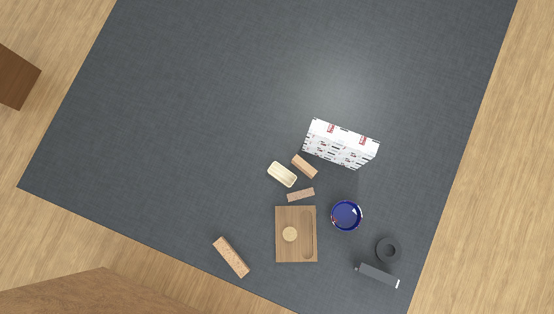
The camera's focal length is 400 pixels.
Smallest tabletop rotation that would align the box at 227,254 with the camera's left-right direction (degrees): 49°
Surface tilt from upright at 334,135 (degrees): 90°
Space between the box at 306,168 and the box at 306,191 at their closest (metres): 0.022 m
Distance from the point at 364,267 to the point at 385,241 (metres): 0.102 m
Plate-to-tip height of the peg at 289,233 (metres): 0.008 m
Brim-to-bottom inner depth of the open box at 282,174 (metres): 0.013 m
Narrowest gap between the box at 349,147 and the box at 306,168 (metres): 0.025 m
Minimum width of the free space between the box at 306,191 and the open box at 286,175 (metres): 0.015 m
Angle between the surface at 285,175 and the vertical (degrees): 89°
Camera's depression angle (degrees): 80°
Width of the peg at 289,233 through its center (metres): 0.038 m
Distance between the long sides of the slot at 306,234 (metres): 0.031 m
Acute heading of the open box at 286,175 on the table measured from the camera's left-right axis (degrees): 36°
